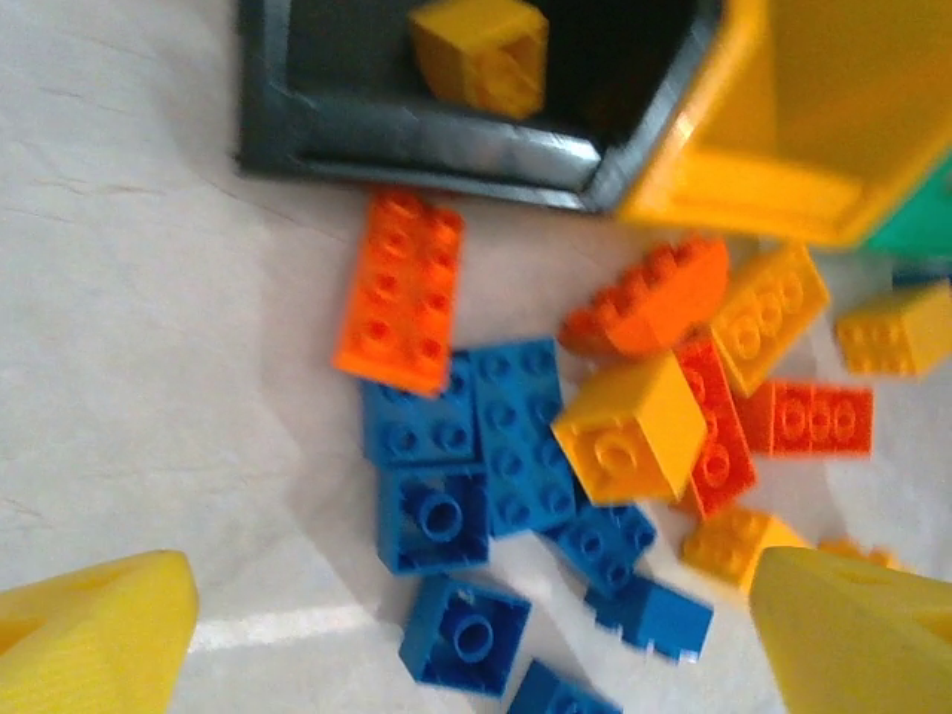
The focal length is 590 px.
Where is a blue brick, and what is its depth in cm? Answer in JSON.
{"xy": [513, 375], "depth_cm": 19.3}
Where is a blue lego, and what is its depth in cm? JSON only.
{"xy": [464, 628], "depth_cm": 18.3}
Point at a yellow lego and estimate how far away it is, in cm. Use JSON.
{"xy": [632, 430], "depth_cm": 17.9}
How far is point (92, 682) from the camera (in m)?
0.069
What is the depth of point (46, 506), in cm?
15.8
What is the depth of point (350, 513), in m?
0.190
